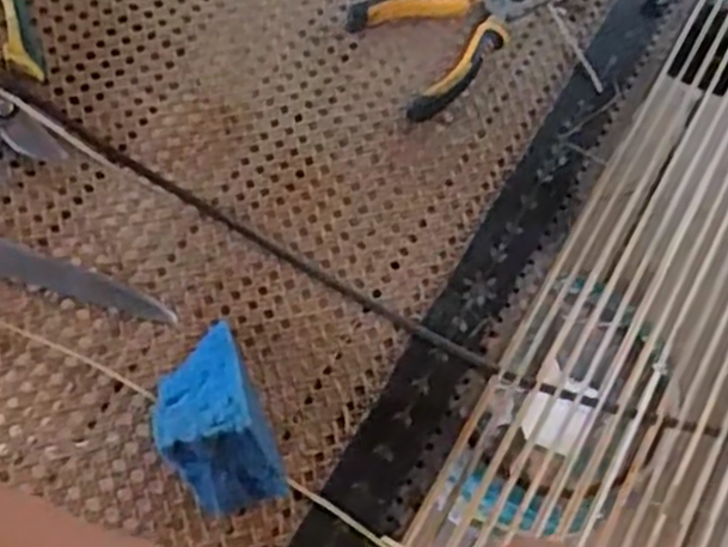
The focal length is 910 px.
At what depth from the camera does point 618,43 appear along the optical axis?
2.370 feet

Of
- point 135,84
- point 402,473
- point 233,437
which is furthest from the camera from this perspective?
point 135,84

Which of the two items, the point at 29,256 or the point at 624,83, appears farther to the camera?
the point at 624,83

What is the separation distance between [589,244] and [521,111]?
118 mm

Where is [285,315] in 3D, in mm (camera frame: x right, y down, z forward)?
(-51, 27, 589)

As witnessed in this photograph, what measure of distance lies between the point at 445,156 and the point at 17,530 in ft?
1.342

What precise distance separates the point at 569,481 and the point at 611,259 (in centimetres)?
16.3

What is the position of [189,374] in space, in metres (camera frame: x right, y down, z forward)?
(-0.105, 0.060, 0.546)

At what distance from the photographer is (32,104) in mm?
613

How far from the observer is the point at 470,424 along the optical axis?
578 millimetres

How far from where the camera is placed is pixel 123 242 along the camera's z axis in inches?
23.40

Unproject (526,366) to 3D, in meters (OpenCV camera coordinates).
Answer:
(0.105, 0.060, 0.593)

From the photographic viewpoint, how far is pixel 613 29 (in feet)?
2.385

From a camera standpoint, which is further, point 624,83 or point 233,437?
point 624,83

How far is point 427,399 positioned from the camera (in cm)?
58.2

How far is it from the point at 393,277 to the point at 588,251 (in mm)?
137

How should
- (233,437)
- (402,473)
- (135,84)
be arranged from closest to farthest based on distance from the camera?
(233,437) < (402,473) < (135,84)

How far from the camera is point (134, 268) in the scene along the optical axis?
0.584 m

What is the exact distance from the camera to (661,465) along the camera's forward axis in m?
0.536

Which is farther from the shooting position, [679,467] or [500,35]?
[500,35]

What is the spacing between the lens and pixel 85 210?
1.971 feet

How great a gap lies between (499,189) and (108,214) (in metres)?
0.272

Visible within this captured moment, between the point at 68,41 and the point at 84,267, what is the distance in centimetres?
17.9
